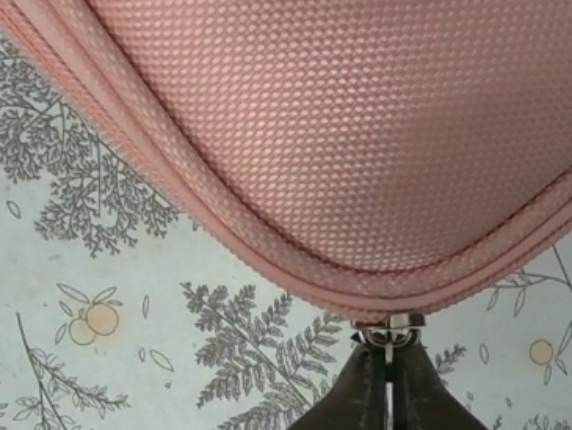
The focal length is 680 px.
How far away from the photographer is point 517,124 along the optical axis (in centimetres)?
10.8

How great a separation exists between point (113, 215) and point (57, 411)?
0.218 feet

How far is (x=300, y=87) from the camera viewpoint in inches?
4.21

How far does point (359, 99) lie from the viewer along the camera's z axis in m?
0.107

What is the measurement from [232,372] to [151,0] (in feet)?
0.453

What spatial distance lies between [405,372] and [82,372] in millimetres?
138

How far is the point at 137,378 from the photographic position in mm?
220

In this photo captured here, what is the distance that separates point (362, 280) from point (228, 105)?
0.036 metres

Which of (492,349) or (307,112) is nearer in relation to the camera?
(307,112)

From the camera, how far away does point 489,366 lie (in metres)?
0.211

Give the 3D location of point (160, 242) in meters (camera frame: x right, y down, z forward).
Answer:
(-0.037, 0.009, 0.213)

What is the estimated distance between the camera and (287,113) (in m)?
0.109

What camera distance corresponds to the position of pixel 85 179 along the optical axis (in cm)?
21.2

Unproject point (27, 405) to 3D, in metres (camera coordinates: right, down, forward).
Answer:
(-0.080, 0.061, 0.224)

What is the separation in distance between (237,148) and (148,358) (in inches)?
4.95

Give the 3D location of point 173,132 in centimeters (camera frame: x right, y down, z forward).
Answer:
(-1.7, -1.3, 11.2)

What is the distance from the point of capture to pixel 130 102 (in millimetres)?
112

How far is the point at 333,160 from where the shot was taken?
0.110 metres

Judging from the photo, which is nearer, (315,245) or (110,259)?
(315,245)

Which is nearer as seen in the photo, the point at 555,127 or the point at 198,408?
the point at 555,127

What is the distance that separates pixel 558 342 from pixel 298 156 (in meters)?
0.140
